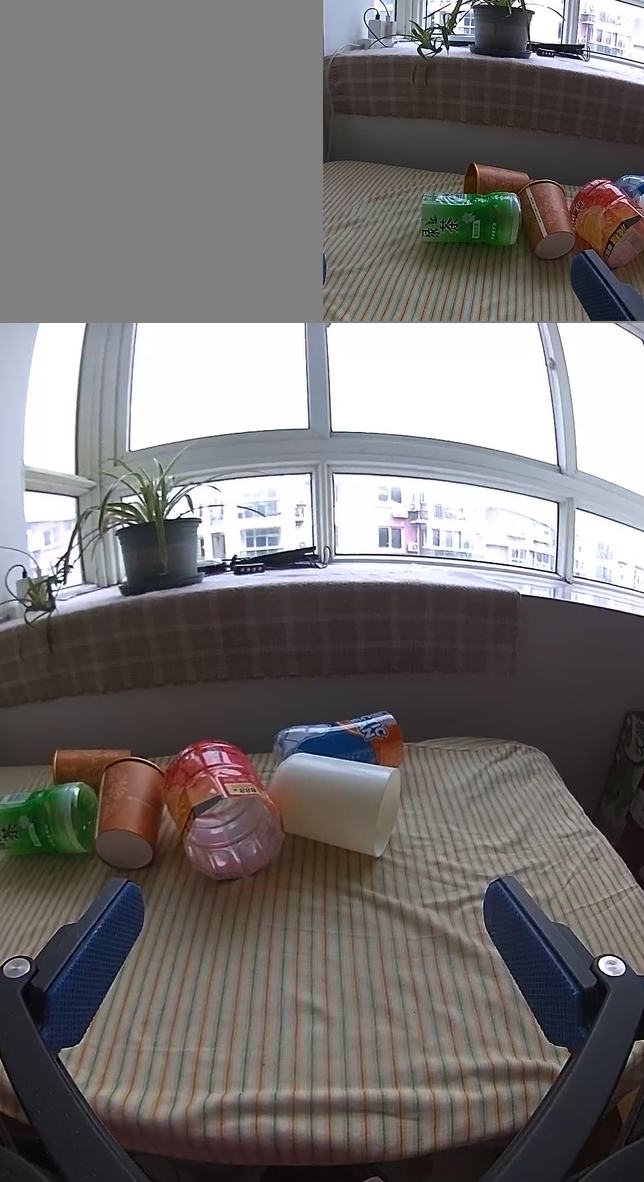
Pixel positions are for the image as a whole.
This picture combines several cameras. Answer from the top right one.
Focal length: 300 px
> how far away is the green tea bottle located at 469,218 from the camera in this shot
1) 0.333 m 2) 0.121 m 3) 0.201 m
1
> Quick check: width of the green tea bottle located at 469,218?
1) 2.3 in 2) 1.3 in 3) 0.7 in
1
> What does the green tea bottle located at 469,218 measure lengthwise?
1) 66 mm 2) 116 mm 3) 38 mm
2
